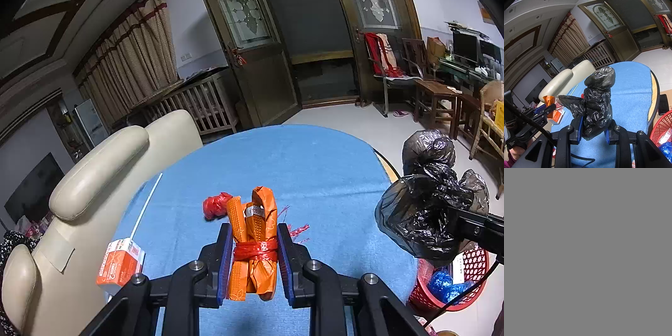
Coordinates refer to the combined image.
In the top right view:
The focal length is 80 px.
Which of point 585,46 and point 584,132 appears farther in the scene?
point 585,46

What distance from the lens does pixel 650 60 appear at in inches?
55.09

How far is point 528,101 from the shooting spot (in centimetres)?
335.1

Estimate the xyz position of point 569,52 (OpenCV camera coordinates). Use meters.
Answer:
(-0.975, -1.622, 3.787)

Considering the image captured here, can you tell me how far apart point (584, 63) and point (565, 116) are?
0.87 m

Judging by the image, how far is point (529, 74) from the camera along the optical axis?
146.89 inches

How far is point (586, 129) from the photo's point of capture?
0.292 feet

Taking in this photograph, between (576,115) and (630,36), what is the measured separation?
2.57 metres

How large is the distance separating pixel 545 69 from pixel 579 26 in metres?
3.13

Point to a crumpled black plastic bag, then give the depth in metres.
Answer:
(597, 103), 0.092 metres

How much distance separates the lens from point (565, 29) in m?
2.81

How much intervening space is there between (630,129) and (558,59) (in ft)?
16.14

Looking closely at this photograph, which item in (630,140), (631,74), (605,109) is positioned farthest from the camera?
(631,74)

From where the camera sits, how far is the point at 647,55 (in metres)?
1.67

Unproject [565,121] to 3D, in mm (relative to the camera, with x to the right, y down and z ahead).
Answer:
(-162, 253, 489)

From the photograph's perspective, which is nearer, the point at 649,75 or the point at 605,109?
the point at 605,109

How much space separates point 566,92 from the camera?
989 millimetres

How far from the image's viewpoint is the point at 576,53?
360.1cm
